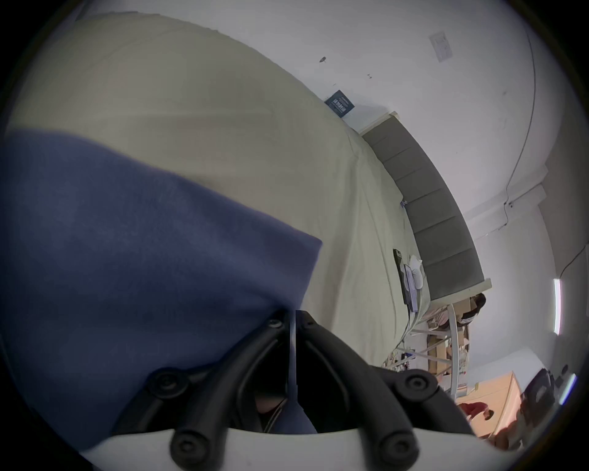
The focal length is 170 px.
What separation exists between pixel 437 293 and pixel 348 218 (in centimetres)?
66.9

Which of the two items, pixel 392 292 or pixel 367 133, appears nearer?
pixel 392 292

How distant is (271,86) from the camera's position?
327 millimetres

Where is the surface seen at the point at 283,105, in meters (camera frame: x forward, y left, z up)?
(0.328, 0.025, 0.302)

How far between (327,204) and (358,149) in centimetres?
50.0

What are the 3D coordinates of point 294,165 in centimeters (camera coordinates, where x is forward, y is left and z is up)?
(24.7, 0.0, 10.6)

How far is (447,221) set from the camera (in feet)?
1.97

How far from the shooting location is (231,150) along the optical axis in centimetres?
17.1

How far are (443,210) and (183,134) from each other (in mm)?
947

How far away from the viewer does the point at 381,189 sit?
614 mm

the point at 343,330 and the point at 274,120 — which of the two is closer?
the point at 343,330

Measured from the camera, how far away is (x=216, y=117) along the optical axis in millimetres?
170

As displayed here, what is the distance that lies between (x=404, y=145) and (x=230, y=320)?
1148 mm

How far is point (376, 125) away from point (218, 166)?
4.124 feet

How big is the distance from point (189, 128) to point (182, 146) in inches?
1.27

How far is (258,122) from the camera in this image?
0.23m

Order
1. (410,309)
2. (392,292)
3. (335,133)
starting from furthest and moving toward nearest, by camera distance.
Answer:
(335,133) → (410,309) → (392,292)

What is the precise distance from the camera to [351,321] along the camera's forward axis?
0.20 m

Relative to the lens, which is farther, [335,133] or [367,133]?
[367,133]

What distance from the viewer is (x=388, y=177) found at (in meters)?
0.80

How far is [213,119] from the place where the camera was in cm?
16.7

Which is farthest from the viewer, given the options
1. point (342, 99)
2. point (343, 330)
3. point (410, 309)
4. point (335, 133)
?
point (342, 99)

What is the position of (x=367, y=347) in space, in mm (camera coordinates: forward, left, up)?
(212, -110, -167)
